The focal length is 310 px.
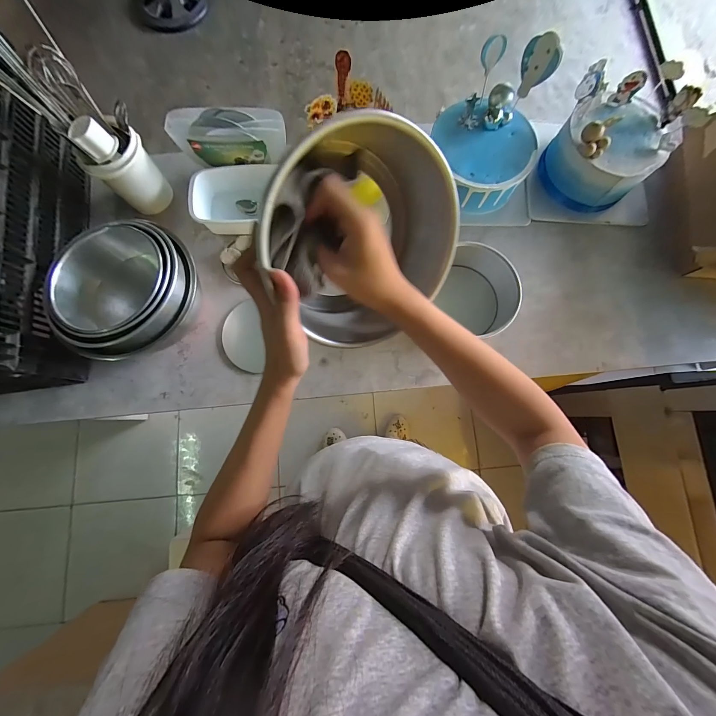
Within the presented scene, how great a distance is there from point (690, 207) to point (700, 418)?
432 millimetres

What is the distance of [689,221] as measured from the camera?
614mm

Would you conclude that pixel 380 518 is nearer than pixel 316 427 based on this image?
Yes

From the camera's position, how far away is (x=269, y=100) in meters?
1.653

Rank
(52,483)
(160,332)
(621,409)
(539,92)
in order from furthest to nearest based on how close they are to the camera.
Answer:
(539,92) → (52,483) → (621,409) → (160,332)

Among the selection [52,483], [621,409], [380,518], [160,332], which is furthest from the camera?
[52,483]

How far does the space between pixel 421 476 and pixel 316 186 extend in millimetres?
302

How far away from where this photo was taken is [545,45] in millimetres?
551

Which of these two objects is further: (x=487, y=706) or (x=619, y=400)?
(x=619, y=400)

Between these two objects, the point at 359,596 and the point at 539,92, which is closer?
the point at 359,596

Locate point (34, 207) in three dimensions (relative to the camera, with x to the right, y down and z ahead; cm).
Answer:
(-58.7, -27.3, 55.9)

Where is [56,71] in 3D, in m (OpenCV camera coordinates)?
(-0.468, -0.445, 0.479)

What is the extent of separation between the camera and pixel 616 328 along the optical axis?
631 mm

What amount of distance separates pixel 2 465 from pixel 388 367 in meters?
1.578

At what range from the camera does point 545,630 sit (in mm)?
160

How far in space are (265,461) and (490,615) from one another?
225 millimetres

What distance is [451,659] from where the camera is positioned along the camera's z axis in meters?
0.158

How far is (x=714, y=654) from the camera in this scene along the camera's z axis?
0.139 meters

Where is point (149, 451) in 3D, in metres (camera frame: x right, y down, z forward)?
(-0.853, 0.384, 1.262)

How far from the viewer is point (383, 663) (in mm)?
159

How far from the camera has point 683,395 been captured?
679mm

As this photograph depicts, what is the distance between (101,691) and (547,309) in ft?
2.543

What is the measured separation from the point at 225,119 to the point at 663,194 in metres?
0.923
